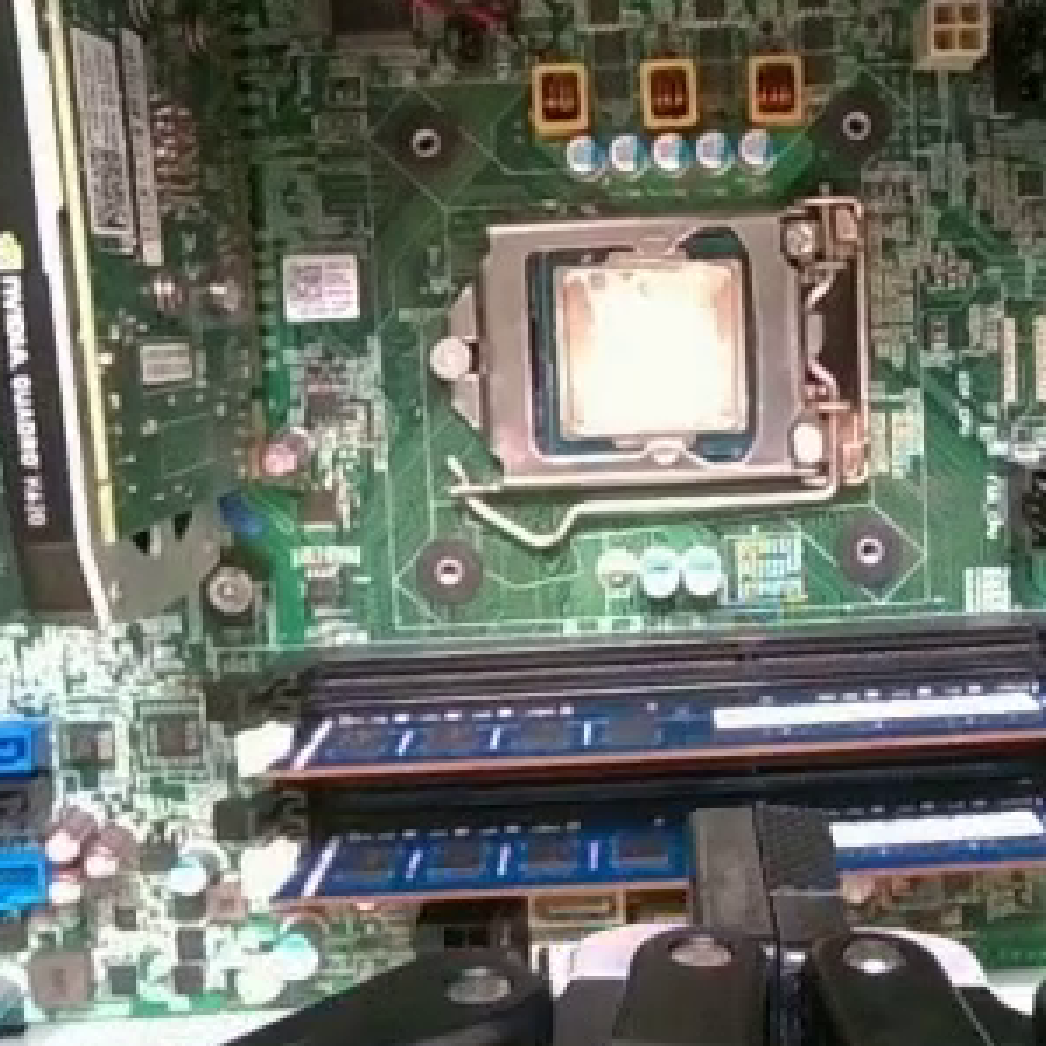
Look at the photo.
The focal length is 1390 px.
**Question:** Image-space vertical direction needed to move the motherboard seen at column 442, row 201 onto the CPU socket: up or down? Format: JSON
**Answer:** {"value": "down"}

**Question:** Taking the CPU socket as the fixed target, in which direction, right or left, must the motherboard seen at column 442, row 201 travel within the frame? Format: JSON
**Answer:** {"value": "right"}

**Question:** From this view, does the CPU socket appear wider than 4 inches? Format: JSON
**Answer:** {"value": false}

